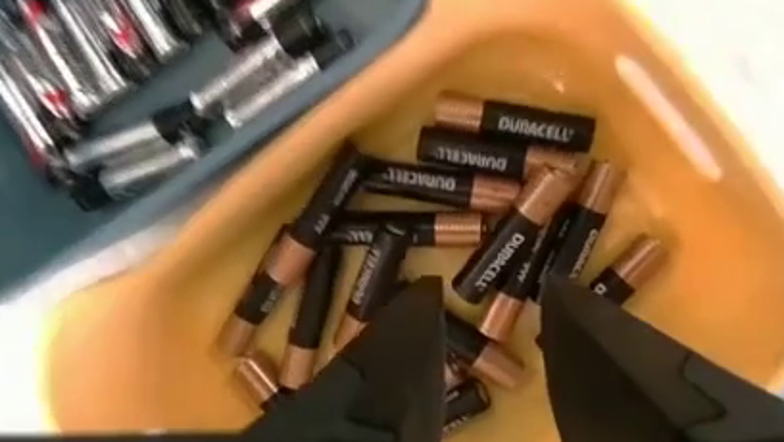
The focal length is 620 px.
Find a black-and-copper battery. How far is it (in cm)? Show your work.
Pixel: (489, 118)
Edge pixels: (435, 108), (592, 136)
Span in the image = sqrt((592 - 435)^2 + (136 - 108)^2) = 159 px
Real span ≈ 4.3 cm
Depth = focal length * real span / span in the image = 620 * 4.3 / 159 = 16.8 cm
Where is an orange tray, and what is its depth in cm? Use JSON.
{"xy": [527, 35], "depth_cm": 15.8}
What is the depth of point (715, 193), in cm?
13.6
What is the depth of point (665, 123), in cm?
13.5
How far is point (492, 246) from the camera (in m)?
0.17
